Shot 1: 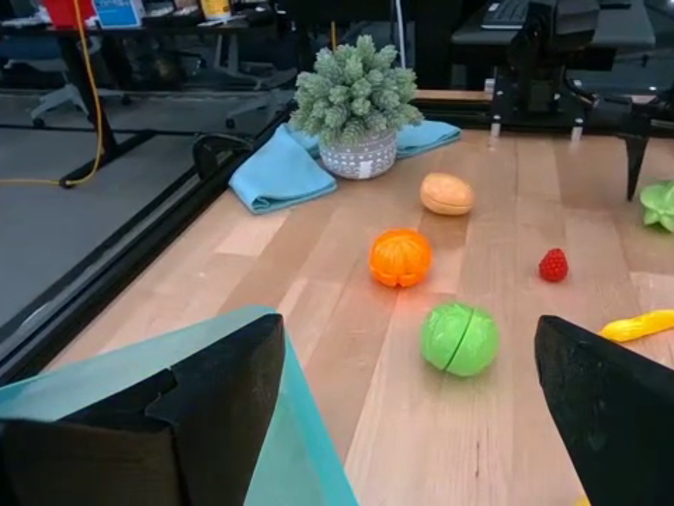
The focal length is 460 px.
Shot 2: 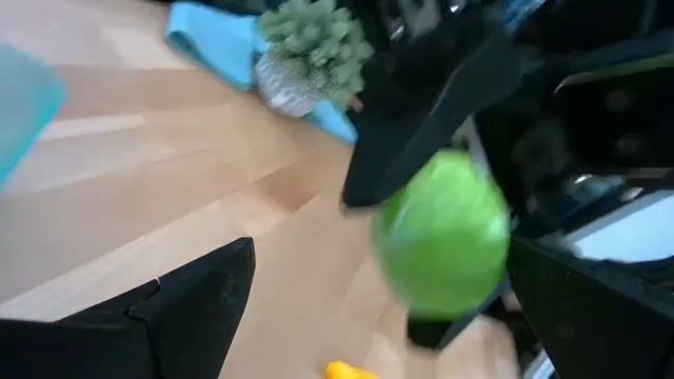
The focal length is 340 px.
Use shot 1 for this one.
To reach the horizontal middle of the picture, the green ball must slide left.
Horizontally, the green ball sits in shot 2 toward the right.
